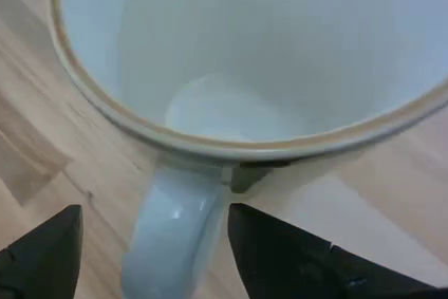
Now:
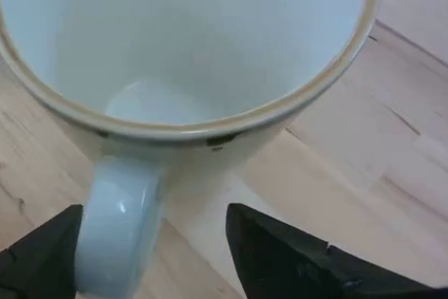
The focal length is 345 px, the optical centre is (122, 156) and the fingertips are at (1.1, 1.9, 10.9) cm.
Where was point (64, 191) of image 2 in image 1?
[133, 183]
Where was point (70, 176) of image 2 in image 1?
[137, 169]
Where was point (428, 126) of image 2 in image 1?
out of view
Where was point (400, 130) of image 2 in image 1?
out of view
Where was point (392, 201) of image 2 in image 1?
out of view
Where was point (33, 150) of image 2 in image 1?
[100, 144]
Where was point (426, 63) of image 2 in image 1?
out of view
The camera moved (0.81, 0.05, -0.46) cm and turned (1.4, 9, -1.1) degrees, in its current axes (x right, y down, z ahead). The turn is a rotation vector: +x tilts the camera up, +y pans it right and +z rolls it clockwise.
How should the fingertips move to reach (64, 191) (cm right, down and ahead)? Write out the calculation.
Same point in image 1: (133, 183)
Lens distortion: small
With the camera's turn undone = (133, 183) rotated by (-1.4, -9, 1.1) degrees = (78, 191)
Parallax in x = 78 - 64 = 14 px
Pixels from centre = 78 - 122 = -44 px
Depth = (focal length · move right - pixels from centre · move ahead) / parallax = (345 · 0.81 - (-44) · (-0.46)) / 14 = (279.45 - 20.24) / 14 = 259.21 / 14 = 18.5 cm
Right of the camera = (x - centre x) · depth / focal length = (64 - 122) · 18.5 / 345 = -3.1 cm
Down from the camera = (y - centre y) · depth / focal length = (191 - 156) · 18.5 / 345 = 1.9 cm
From the fingertips = (right, down, depth) - fingertips = (-3.1, 1.9, 18.5) - (1.1, 1.9, 10.9) = (-4.2, 0.0, 7.6) cm
Would closing now pinch that exact spot? no
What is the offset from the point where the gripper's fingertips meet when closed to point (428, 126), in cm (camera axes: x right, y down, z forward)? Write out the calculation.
Same point in image 1: out of view, so can't triangulate
Estimated depth ≈ 18.2 cm
Right of the camera ≈ 16.4 cm
Down from the camera ≈ -1.6 cm
From the fingertips = (right, down, depth) - fingertips = (16.4, -1.6, 18.2) - (1.1, 1.9, 10.9) = (15.3, -3.5, 7.3) cm
Would closing now pinch that exact spot? no
